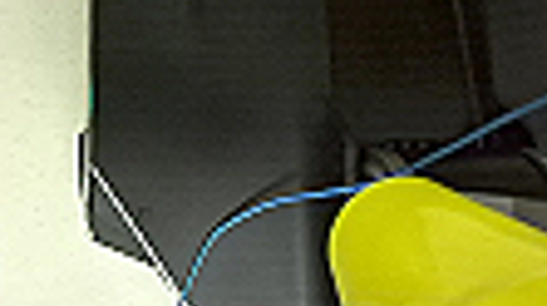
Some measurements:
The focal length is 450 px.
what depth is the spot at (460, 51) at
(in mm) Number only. 522
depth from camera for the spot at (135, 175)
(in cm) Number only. 39
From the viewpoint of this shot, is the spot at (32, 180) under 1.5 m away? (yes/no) Yes
